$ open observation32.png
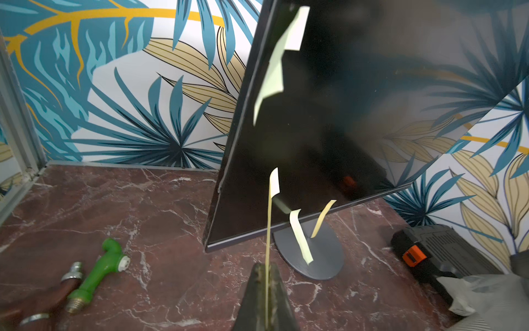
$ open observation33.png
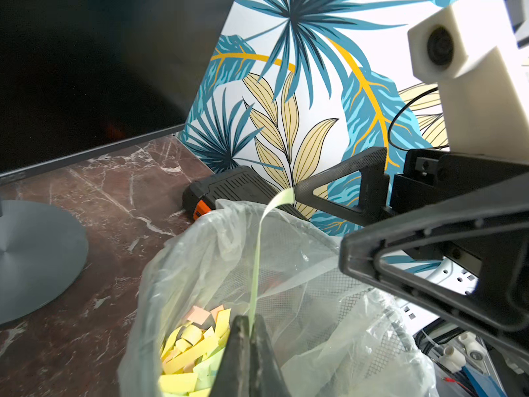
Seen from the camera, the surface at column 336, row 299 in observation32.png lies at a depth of 40.6 cm.
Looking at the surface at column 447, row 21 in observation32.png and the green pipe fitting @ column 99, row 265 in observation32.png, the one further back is the green pipe fitting @ column 99, row 265 in observation32.png.
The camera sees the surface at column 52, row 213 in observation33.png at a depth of 36.2 cm.
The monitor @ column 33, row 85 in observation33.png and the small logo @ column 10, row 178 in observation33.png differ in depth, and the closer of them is the monitor.
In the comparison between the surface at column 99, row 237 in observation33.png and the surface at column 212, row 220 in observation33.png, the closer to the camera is the surface at column 212, row 220 in observation33.png.
